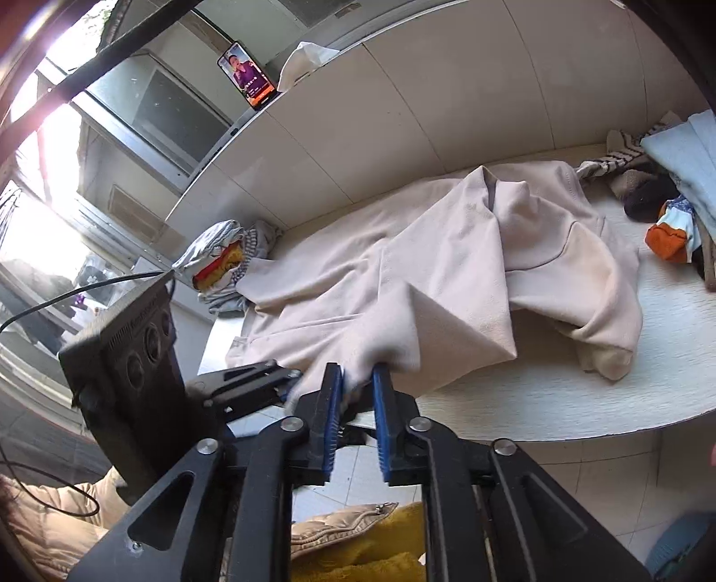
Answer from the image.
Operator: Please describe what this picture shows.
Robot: A dark gripper with blue-edged jaws is positioned at a pale beige garment spread on a white surface, with piles of other fabric items on either side, a phone propped up behind and windows to the left.
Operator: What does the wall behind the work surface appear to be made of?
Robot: The wall appears to be covered with ceramic tiles.
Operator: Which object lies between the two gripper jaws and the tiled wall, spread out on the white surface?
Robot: A pale beige garment.
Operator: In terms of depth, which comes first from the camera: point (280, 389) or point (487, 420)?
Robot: Point (280, 389)
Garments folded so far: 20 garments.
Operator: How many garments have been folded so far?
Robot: A total of 20 garments have been folded so far.
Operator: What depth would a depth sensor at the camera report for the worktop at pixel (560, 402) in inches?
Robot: 8.0 in
